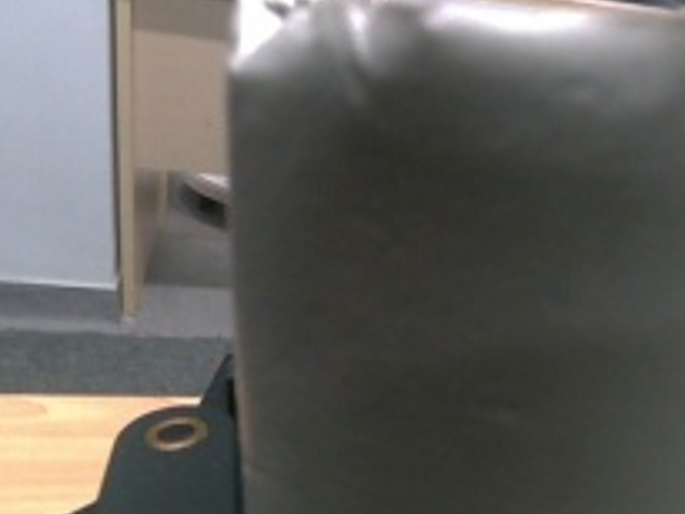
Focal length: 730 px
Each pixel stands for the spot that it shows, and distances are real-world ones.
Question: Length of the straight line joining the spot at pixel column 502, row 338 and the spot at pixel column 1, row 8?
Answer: 133.1 centimetres.

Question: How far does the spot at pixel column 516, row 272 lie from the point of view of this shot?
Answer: 4.9 centimetres.

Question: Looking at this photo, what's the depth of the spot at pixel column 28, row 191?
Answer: 133.7 centimetres.

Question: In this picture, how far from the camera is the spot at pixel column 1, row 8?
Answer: 119.8 centimetres.

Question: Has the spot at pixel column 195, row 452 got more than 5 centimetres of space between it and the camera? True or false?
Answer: True.

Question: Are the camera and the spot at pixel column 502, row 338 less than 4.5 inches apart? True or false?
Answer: True.

